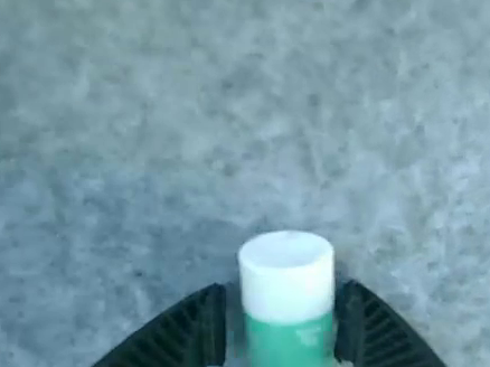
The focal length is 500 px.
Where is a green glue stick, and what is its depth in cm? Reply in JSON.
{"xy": [285, 266], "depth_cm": 10.0}
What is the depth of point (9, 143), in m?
0.111
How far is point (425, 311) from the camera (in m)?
0.122
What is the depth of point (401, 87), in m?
0.103
